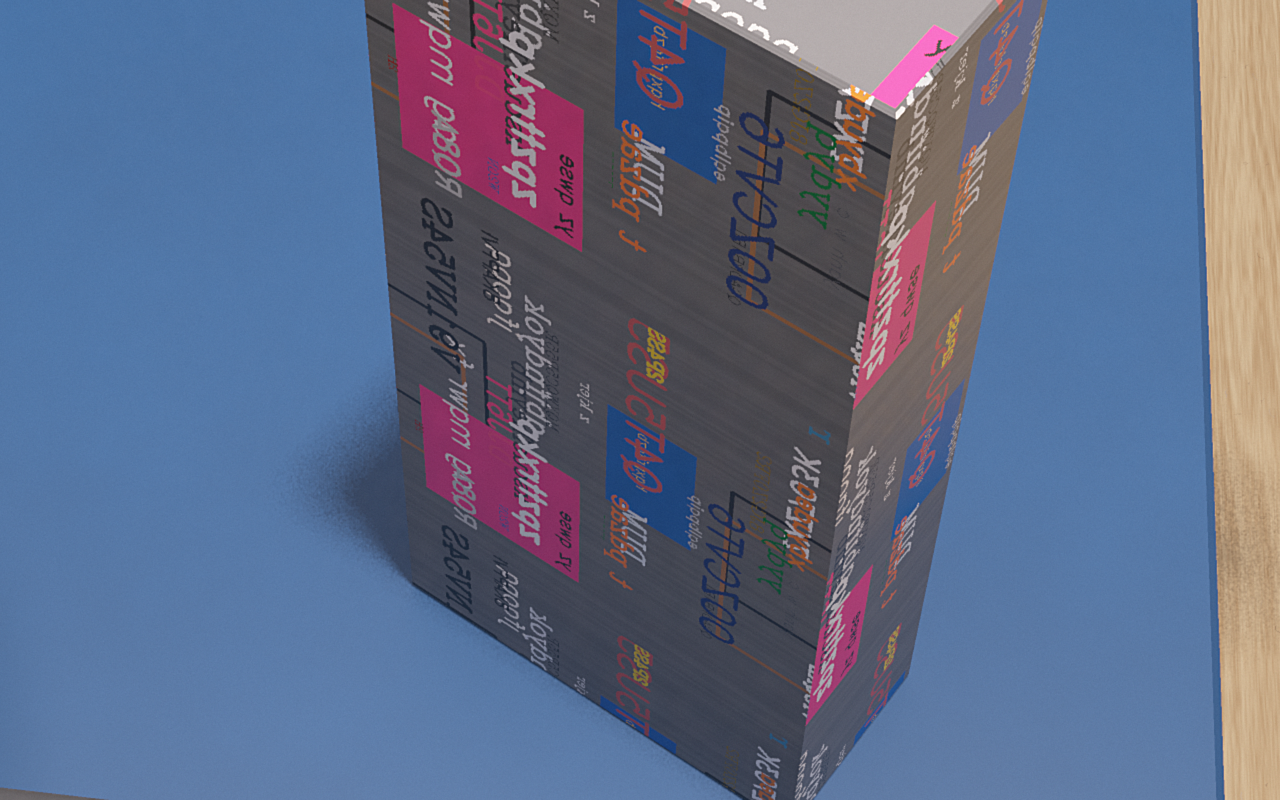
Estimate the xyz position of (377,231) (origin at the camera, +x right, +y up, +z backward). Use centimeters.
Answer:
(-5.4, 3.5, -57.1)

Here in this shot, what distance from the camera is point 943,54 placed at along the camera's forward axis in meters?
0.342

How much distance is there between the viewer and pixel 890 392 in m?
0.399

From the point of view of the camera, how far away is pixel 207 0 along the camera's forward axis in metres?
0.608

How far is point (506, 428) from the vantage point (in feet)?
1.490

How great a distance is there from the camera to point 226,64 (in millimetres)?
597

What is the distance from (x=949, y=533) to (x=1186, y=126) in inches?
4.73

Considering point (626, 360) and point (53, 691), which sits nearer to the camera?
point (626, 360)

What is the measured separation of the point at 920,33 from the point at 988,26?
0.035 ft

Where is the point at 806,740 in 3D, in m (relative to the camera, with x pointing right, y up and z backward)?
(0.028, -0.058, -0.468)

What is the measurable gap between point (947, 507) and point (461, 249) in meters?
0.148

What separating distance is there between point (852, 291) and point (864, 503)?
0.060 meters

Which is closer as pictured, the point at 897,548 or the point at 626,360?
the point at 626,360

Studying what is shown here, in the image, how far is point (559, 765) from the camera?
0.500 metres

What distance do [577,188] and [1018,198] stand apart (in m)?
0.209

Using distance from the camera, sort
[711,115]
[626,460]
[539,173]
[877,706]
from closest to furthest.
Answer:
[711,115] < [539,173] < [626,460] < [877,706]

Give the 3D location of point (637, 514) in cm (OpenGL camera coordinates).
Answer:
(0.0, -1.9, -44.7)

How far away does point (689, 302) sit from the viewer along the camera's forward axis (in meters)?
0.394

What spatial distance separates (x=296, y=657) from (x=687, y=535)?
0.103 m

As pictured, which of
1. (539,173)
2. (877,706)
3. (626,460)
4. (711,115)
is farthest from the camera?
(877,706)

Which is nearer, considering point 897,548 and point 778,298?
point 778,298

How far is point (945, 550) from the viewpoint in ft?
1.734

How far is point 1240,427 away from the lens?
56.06 inches
